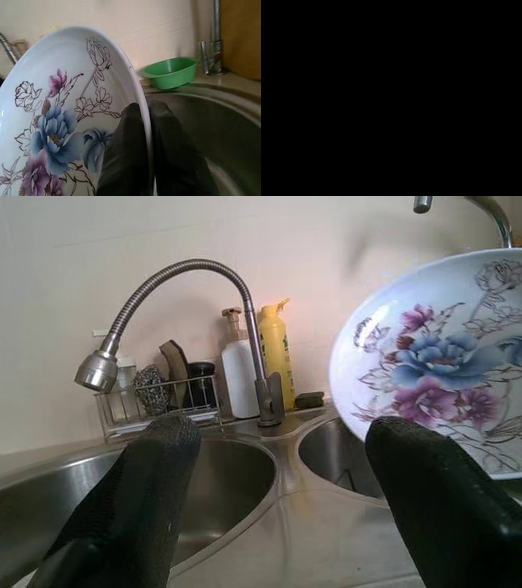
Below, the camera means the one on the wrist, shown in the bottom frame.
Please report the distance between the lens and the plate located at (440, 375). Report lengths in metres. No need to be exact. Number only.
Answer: 0.25
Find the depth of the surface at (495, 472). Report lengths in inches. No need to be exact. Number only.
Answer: 8
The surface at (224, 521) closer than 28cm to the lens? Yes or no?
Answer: No.
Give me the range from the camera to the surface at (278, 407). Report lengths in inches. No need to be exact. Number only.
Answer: 19
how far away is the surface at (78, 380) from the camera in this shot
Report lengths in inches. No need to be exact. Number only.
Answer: 14
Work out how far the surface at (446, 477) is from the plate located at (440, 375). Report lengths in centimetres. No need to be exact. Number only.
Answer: 21
